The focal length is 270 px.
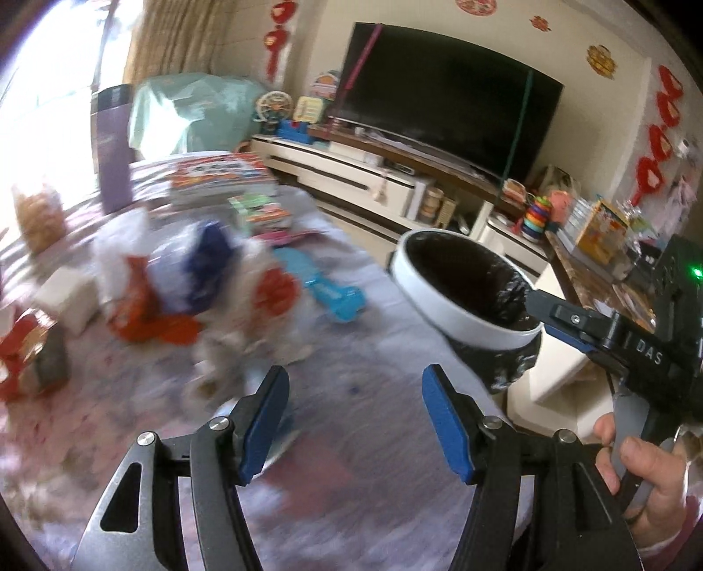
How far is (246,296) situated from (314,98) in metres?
1.722

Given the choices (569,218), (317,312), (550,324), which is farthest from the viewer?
(569,218)

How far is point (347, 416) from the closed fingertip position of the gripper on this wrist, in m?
0.049

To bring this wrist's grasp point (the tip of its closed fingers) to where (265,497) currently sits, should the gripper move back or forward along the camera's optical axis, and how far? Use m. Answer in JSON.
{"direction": "back", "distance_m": 0.019}

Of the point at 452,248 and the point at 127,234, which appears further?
the point at 452,248

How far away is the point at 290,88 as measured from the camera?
1.444 meters

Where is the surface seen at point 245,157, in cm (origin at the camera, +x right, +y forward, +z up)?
(-19.4, 40.1, 25.4)

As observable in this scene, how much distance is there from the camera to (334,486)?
12.6 cm

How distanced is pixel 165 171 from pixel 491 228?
1289mm

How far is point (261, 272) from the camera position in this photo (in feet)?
0.452

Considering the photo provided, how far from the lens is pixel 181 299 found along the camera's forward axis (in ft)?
0.417

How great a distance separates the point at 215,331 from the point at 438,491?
16.4 cm

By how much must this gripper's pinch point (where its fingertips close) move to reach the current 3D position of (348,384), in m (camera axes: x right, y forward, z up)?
(-0.005, 0.048, -0.021)

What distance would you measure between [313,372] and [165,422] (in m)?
0.105

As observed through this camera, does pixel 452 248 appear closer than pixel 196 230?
No

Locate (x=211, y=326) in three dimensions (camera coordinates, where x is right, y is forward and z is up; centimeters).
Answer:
(-8.2, 13.9, -1.3)

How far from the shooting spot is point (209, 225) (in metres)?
0.121

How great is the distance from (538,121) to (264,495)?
154.5 cm

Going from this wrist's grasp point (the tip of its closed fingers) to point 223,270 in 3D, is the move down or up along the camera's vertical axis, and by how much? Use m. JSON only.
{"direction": "up", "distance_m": 0.051}

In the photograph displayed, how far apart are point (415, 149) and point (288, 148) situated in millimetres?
726

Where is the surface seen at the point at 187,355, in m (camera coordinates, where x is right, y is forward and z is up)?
(-0.116, 0.159, -0.036)

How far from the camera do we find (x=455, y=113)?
106.4 centimetres

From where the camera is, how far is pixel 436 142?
47.49 inches

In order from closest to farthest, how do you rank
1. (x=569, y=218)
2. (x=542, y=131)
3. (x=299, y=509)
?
(x=299, y=509), (x=569, y=218), (x=542, y=131)

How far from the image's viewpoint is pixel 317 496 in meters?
0.120

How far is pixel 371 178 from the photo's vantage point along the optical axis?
1286 millimetres

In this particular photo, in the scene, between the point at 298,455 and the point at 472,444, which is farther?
the point at 298,455
